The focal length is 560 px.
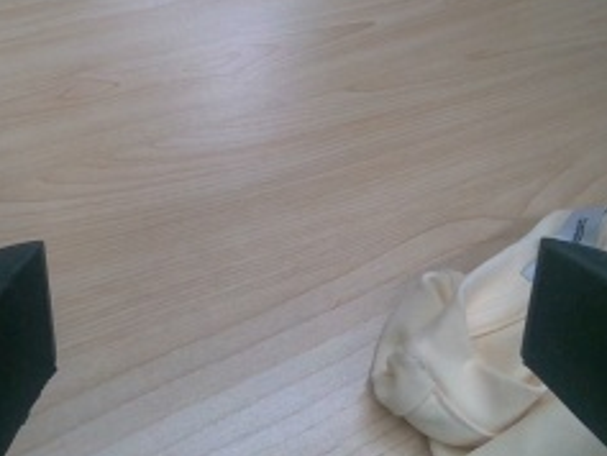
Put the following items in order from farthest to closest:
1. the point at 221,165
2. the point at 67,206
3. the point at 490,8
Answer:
the point at 490,8 > the point at 221,165 > the point at 67,206

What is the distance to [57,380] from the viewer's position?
0.18 metres

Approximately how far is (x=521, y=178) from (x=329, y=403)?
163mm

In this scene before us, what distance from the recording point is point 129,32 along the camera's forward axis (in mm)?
313

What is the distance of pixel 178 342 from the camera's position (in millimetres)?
202

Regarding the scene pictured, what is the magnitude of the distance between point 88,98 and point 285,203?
116 mm

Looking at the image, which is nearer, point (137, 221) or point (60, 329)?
point (60, 329)

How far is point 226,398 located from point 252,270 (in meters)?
0.06

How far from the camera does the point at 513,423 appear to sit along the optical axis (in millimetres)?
183

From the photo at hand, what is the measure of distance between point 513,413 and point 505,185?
0.14 m

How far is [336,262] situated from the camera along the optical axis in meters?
0.24

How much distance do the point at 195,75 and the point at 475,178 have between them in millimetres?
155

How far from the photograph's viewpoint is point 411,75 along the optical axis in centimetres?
33.4

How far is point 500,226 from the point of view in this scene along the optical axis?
0.27m

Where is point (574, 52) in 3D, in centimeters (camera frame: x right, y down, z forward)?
(17.2, -11.3, 38.2)

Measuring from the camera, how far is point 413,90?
1.067 feet

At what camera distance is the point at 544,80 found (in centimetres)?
35.6

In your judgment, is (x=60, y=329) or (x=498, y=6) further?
(x=498, y=6)

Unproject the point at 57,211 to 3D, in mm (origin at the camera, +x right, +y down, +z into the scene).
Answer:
(-105, -7, 227)

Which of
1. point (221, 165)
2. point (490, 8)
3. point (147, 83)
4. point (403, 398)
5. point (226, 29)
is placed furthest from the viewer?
point (490, 8)

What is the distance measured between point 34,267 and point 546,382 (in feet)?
0.28

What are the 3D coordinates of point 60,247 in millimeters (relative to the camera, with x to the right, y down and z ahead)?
(-99, 8, 217)

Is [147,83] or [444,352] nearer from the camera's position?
[444,352]
